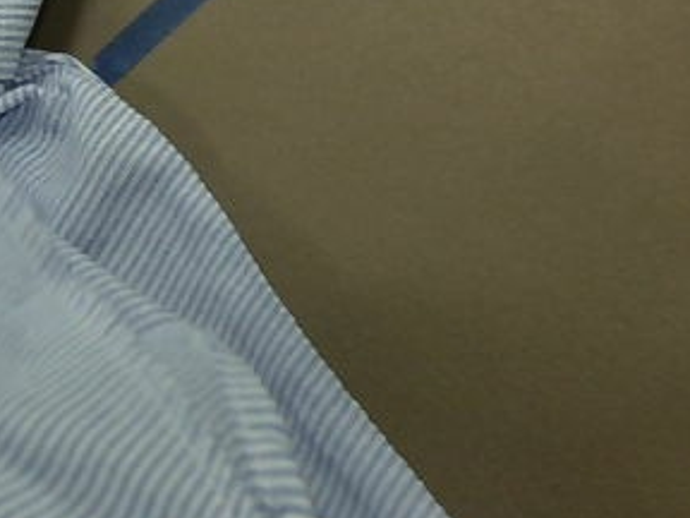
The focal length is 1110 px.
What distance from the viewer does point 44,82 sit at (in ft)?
0.831

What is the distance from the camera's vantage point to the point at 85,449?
0.190 meters

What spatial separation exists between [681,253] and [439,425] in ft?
0.178

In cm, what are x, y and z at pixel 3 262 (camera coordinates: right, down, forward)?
(-6.9, 0.1, 22.2)

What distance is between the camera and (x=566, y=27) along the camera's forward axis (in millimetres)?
221

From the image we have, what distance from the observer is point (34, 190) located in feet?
0.785

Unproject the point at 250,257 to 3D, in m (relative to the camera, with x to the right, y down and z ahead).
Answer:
(-0.020, 0.000, 0.229)

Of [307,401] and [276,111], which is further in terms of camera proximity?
[276,111]

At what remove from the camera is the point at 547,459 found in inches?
8.14

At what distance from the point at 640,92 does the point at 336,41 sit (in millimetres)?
64

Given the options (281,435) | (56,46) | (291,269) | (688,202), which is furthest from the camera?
(56,46)

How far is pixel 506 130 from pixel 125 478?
0.098 meters

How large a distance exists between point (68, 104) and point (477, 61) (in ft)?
0.301

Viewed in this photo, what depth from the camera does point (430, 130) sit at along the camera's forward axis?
0.225 metres

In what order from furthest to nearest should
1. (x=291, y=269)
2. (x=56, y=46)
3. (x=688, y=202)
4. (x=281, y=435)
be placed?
(x=56, y=46)
(x=291, y=269)
(x=688, y=202)
(x=281, y=435)

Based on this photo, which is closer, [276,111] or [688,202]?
[688,202]

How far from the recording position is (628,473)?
202mm

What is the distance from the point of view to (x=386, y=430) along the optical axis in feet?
0.711

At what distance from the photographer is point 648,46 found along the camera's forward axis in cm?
21.5

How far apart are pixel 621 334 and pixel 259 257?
7.3 centimetres

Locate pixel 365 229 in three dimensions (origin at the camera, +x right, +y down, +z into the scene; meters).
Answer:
(0.004, -0.006, 0.225)

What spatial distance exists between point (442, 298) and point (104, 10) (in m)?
0.108

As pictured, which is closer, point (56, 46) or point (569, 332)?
point (569, 332)
